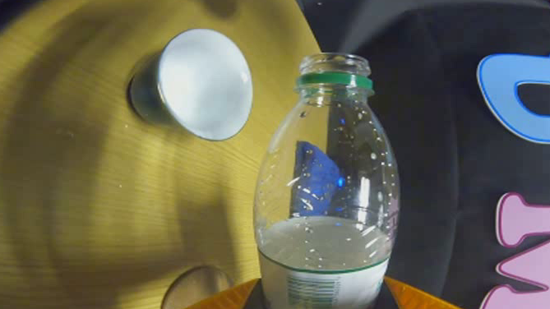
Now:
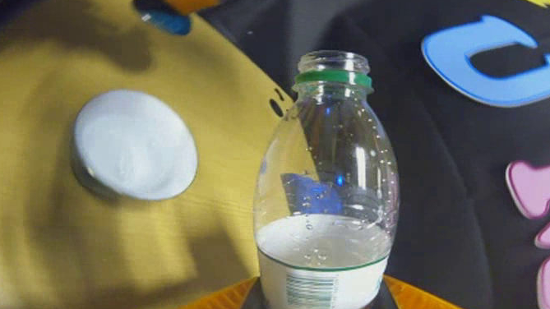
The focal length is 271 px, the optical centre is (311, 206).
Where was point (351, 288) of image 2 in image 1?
moved
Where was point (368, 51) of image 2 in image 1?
[426, 51]
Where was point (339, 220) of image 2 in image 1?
moved
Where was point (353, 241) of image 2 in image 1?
moved
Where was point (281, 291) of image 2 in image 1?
moved
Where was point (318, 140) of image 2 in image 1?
moved
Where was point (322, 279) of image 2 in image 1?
moved
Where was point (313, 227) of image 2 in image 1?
moved
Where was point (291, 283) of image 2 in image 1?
moved
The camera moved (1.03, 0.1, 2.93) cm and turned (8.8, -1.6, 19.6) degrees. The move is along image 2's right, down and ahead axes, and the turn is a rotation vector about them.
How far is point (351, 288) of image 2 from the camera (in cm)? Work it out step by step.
Match in image 1: it moved, so can't triangulate
Estimated depth ~ 11.0 cm
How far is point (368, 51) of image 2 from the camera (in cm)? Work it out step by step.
Match in image 1: (426, 51)
Lens distortion: too large to triangulate
Estimated depth ~ 60.2 cm
